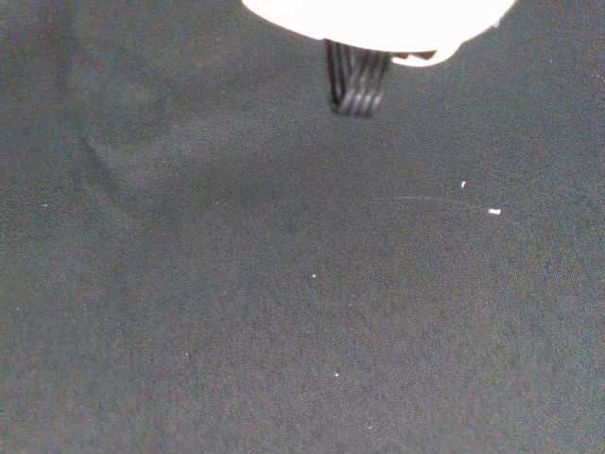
Depth of the point at (247,270) from the viewer?
[A] 409 millimeters
[B] 169 millimeters
[C] 263 millimeters
[C] 263 millimeters
The point at (210,357) is how far from the camera?
[A] 268 millimeters
[B] 165 millimeters
[C] 102 millimeters
[A] 268 millimeters
Find the depth of the point at (100,192).
[A] 263 millimeters
[B] 525 millimeters
[C] 372 millimeters
[D] 186 millimeters
[A] 263 millimeters
